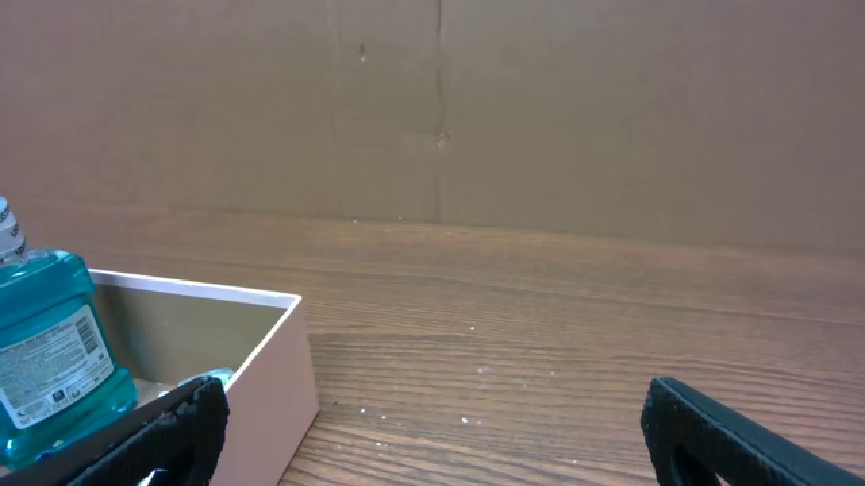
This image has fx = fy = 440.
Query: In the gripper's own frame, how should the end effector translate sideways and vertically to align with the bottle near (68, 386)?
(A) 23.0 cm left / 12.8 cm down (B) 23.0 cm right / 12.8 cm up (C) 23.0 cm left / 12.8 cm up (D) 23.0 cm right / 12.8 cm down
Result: A
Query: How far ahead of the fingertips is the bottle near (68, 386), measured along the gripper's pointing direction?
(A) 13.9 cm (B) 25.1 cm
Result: A
